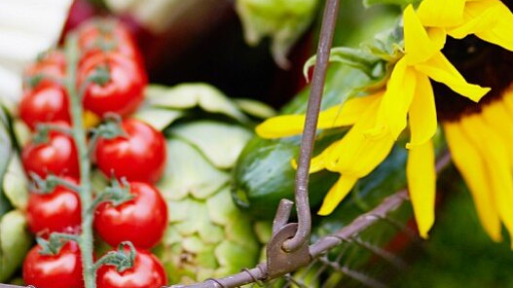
the zucchini at pixel column 280, row 154 - width: 53mm
required jaw opening for the cherry tomato at pixel column 133, row 218: 30mm
the cherry tomato at pixel column 133, row 218 depth value: 575mm
